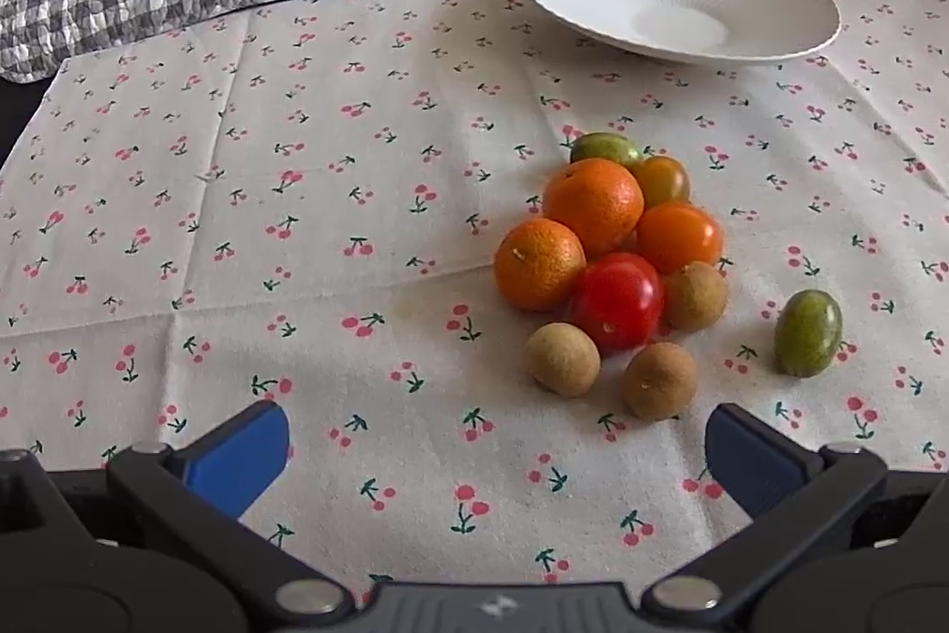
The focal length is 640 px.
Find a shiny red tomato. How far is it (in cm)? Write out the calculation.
Location: (617, 299)
Edge pixels: (588, 335), (654, 268)
Size in pixels = sqrt((654 - 588)**2 + (335 - 268)**2) = 94 px
True size ~ 3.6 cm
Distance from the camera = focal length * true size / size in pixels = 640 * 3.6 / 94 = 24.5 cm
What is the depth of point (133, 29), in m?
0.467
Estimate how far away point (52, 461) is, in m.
0.221
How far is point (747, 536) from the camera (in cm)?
7.0
